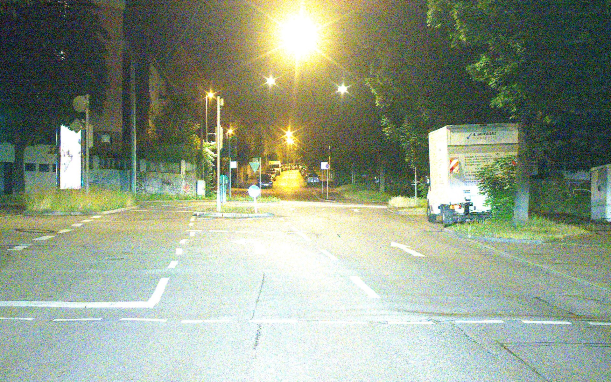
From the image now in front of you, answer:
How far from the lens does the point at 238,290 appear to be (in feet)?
47.7

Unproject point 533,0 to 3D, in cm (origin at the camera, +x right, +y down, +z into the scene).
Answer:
(561, -452, 2657)

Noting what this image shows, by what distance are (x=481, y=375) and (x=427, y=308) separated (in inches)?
165

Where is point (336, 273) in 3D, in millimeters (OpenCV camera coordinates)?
(526, 1368, 17344)

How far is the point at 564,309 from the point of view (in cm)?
1331

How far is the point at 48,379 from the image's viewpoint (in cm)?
814

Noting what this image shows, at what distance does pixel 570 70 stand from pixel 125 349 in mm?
18684

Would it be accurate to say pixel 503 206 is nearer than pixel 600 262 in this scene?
No

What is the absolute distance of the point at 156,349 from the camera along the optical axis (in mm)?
9816

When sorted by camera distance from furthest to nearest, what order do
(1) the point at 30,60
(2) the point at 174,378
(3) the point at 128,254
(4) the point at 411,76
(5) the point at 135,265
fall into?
(1) the point at 30,60
(4) the point at 411,76
(3) the point at 128,254
(5) the point at 135,265
(2) the point at 174,378

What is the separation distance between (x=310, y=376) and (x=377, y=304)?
15.8 feet

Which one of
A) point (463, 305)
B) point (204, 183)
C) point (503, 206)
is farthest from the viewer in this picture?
point (204, 183)

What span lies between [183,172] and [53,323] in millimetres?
61347

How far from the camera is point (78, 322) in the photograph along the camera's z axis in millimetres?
11399

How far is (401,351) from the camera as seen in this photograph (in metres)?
9.62

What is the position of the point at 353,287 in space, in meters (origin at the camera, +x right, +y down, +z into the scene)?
(0.70, 1.40, 15.31)

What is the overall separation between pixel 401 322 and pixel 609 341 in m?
2.17

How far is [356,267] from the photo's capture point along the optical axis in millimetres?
18524

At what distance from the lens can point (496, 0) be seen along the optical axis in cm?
2549

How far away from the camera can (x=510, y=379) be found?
841 cm

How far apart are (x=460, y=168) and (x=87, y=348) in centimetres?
2282

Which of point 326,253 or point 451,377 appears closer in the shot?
point 451,377

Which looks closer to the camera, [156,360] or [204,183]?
[156,360]
